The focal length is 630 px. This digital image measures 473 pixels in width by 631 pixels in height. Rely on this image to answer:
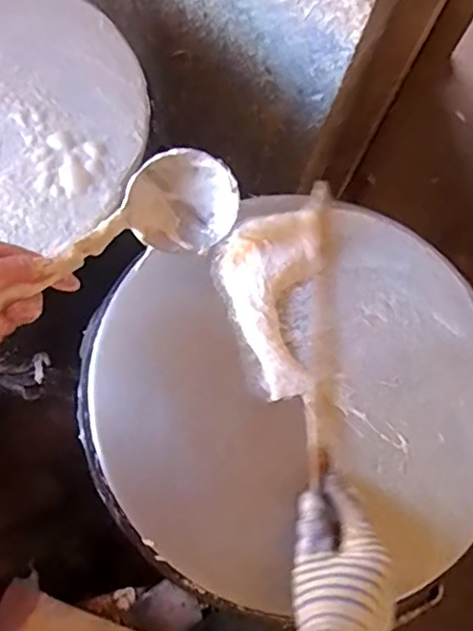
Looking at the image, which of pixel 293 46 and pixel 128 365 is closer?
pixel 128 365

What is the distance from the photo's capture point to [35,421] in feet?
4.271

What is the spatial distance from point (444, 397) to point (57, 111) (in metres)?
0.465

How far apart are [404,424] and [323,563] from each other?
0.159 m

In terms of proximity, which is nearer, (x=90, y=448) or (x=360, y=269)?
(x=90, y=448)

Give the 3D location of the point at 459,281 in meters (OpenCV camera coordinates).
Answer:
(0.209, -0.031, 0.626)

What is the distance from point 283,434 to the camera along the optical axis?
0.545 metres

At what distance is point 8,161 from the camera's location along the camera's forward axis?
608 mm

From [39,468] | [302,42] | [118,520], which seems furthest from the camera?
[39,468]

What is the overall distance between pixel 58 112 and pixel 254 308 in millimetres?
286

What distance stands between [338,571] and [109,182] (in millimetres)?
403

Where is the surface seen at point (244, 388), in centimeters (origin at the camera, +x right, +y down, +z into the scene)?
(0.6, 6.6, 56.6)

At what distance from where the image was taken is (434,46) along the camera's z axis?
0.895 m

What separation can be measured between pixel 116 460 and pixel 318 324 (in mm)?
252

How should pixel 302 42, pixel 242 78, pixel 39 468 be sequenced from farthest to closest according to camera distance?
1. pixel 39 468
2. pixel 242 78
3. pixel 302 42

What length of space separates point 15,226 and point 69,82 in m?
0.172

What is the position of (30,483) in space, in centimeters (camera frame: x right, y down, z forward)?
(-42.5, 34.6, 125.5)

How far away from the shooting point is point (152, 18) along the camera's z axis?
0.840 meters

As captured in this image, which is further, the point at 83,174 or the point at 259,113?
the point at 259,113

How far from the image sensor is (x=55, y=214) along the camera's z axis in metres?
0.597

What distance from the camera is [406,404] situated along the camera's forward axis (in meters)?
0.577

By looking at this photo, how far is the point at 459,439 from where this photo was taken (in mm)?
574

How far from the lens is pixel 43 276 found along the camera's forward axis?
0.457m
